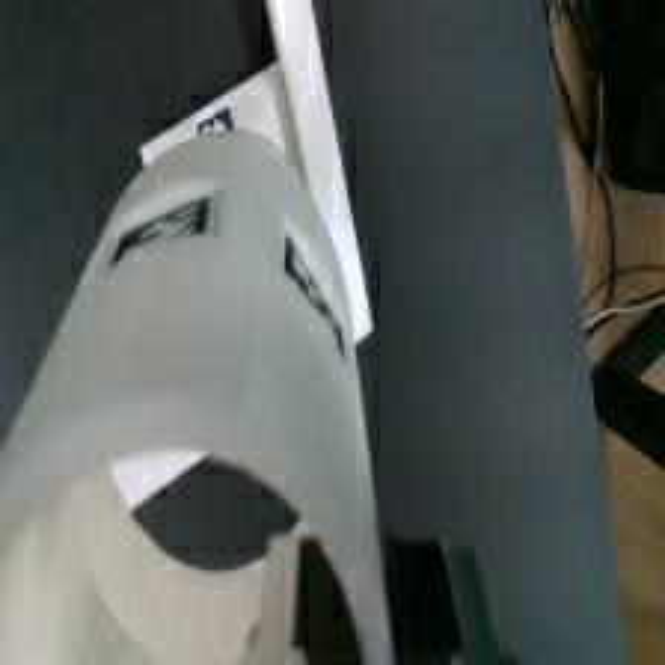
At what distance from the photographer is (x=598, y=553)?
389 millimetres

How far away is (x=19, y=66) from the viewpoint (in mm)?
263

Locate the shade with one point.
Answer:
[224, 417]

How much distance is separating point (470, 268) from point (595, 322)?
0.964 m

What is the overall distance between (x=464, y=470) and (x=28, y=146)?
0.309m

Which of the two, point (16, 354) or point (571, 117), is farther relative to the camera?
point (571, 117)

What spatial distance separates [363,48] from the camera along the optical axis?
0.996ft

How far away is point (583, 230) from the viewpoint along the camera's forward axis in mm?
1111

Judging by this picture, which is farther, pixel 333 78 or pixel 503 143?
pixel 503 143

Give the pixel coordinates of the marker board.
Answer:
(253, 120)

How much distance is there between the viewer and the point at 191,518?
31.3 cm

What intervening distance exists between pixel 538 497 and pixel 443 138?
0.178 metres

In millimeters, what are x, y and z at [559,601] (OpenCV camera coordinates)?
(182, 126, 386)

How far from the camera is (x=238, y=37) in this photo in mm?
286

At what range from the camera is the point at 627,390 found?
1.074 meters

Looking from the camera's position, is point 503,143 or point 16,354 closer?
point 16,354

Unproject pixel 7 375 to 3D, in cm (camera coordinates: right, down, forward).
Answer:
(-19.6, 1.6, 27.9)

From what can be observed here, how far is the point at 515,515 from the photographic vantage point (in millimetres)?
367

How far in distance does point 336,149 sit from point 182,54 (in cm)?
9.8
